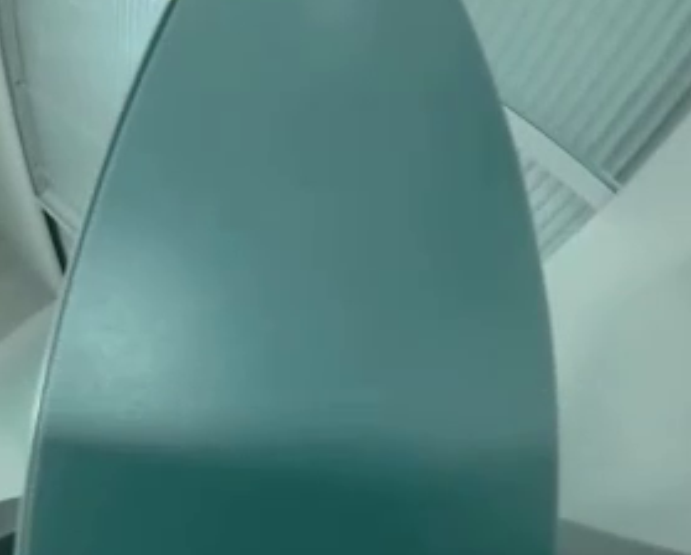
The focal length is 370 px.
What's the spatial distance between point column 23, row 174 and point column 3, row 375 (m)? Round it. -> ~1.4 m
What is the distance between point column 583, row 263 and point column 560, row 73, measured point to point (m)? Round it. -> They're about 0.2 m apart.
I want to know how far point column 518, row 137 is from the camera. Report lengths in m. Round it. -> 0.4 m from the camera.
please estimate depth for point column 23, row 174
Report lengths in m. Round it. -> I'd say 1.2 m.
I want the depth gap: how far behind point column 560, row 73 is point column 8, row 345 (m)? Round it. -> Roughly 1.4 m farther from the camera.
How far away from the viewer does point column 3, row 375 sit (m)? Round it. -> The camera is 1.7 m from point column 3, row 375.
Say which is more distant from the camera: point column 583, row 263 or point column 8, row 253. -> Looks like point column 8, row 253.
What distance is there between point column 8, row 345 and point column 8, row 253 (m)? Round it. -> I'd say 0.8 m.
